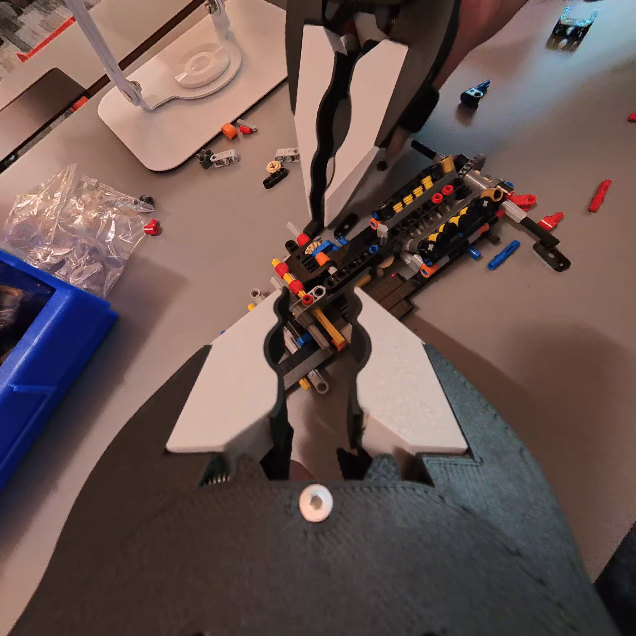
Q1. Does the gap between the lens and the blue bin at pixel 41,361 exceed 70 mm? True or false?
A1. True

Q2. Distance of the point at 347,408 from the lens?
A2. Approx. 162 mm

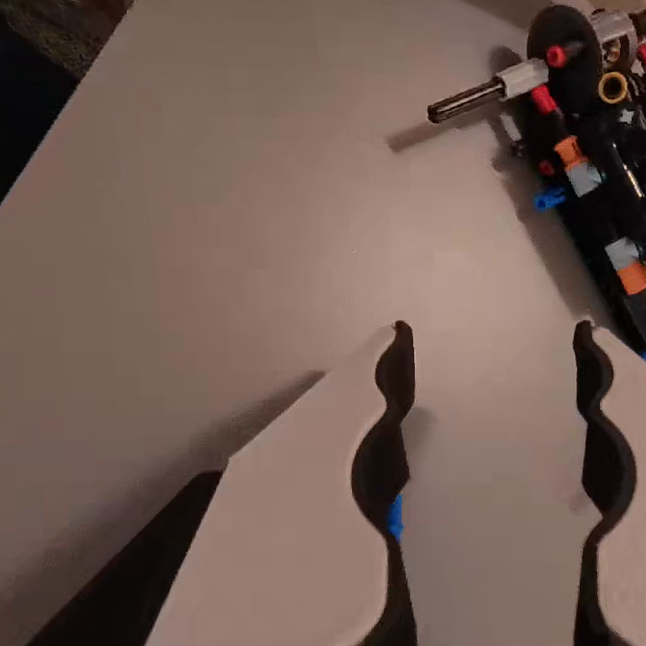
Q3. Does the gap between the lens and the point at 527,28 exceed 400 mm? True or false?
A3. False

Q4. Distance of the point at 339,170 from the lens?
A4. Approx. 184 mm

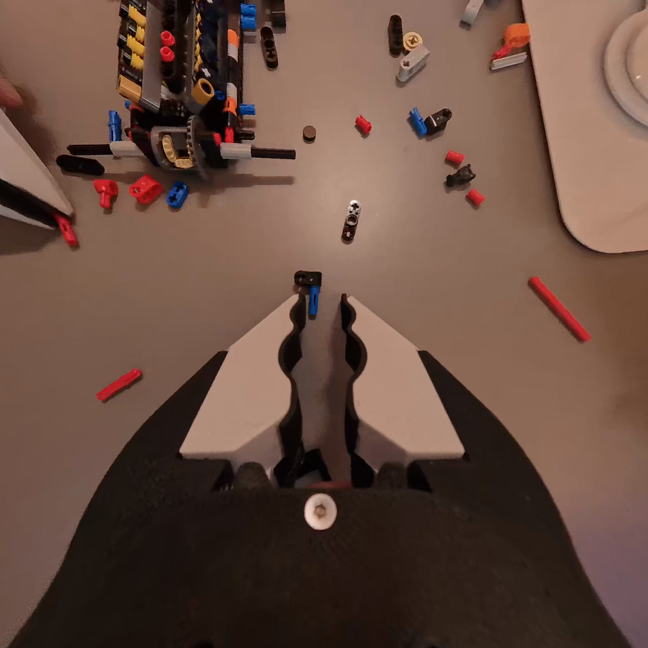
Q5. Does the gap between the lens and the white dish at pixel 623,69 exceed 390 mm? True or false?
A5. False

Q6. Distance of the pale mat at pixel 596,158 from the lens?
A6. Approx. 170 mm

